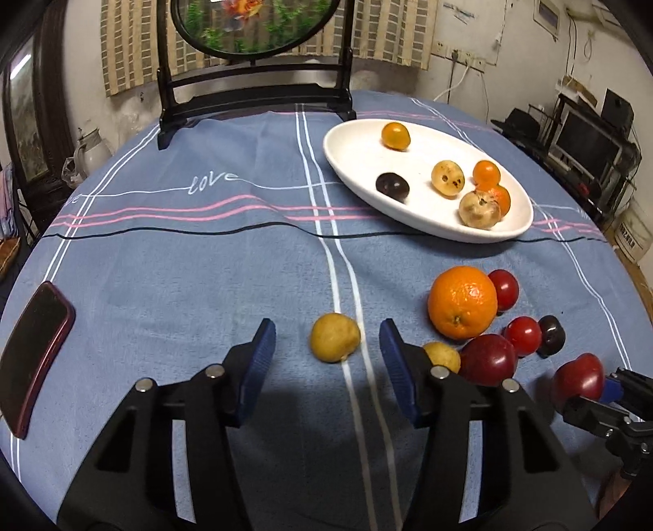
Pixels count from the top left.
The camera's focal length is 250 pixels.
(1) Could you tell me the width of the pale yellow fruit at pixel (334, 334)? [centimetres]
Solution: Somewhere near 2.7 cm.
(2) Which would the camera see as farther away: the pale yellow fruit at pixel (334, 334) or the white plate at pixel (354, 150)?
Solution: The farther one is the white plate.
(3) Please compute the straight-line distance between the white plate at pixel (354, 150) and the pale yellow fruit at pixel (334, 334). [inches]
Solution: Estimated: 9.3 in.
